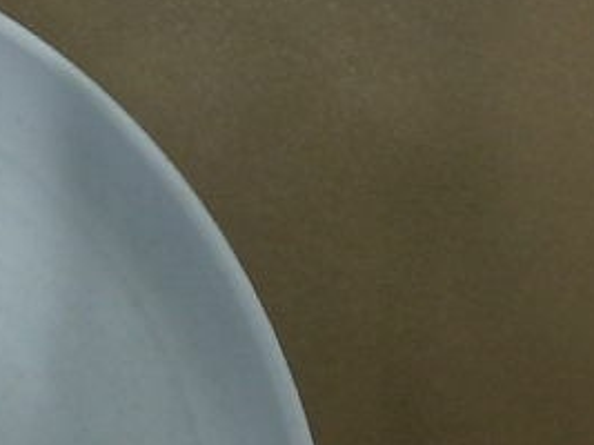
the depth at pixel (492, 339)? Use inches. 7.5 in
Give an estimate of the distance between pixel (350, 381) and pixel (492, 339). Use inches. 1.1 in
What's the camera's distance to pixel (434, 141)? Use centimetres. 19.5 cm
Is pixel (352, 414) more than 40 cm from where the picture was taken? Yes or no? no
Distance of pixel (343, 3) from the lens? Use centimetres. 19.8 cm
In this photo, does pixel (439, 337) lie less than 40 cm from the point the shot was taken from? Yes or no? yes
